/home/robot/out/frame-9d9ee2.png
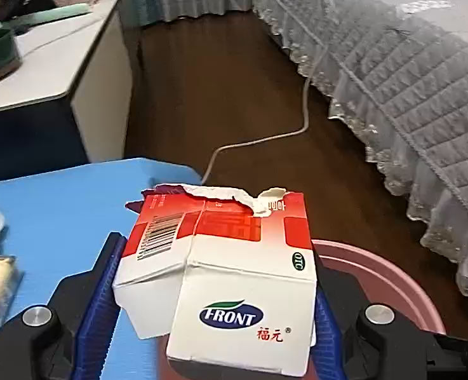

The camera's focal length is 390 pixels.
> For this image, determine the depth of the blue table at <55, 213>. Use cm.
Estimated at 39.6cm.
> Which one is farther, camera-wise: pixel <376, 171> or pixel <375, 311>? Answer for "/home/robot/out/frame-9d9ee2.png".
Pixel <376, 171> is deeper.
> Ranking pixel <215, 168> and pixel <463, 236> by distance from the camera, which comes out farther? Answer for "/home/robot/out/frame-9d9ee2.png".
I'd go with pixel <215, 168>.
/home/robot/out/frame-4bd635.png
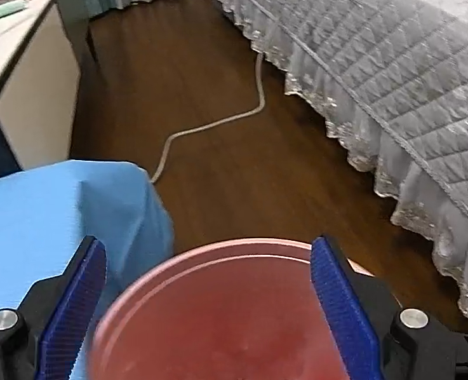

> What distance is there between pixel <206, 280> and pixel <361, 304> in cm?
That's roughly 28.0cm.
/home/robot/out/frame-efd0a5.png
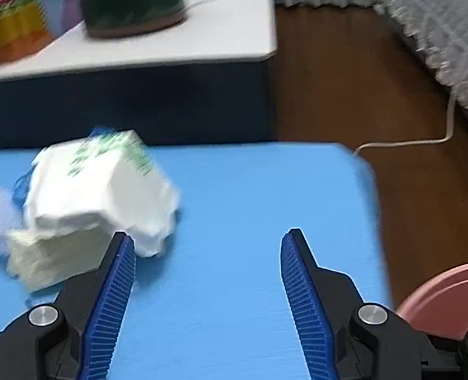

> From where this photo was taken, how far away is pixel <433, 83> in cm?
It's about 119.2cm away.
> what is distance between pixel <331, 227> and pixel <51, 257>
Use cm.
It's about 22.0cm.
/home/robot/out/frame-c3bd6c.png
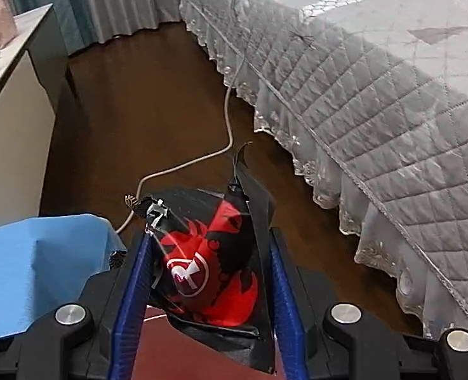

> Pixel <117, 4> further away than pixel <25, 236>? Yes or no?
Yes
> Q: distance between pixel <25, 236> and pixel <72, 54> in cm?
Around 191.3cm.
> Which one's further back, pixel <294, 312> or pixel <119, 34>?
The farther one is pixel <119, 34>.
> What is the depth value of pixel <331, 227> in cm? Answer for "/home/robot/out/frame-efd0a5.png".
Pixel <331, 227> sits about 31.3cm away.
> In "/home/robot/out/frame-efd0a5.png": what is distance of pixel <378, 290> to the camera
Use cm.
About 26.1cm.
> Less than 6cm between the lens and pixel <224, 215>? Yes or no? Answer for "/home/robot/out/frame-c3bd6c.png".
No
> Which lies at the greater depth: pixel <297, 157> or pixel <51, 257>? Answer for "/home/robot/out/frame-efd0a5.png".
Pixel <297, 157> lies farther out.
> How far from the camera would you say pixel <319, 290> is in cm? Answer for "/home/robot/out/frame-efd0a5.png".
Depth: 8.7cm.
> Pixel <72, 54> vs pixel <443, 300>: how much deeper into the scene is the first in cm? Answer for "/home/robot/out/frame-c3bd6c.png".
157.0cm behind.
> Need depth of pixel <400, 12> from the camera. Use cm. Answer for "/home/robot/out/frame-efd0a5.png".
I'd say 130.2cm.
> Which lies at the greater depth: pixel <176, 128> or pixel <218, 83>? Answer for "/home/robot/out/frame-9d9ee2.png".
That would be pixel <218, 83>.
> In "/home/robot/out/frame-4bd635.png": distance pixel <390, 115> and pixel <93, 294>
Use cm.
54.8cm
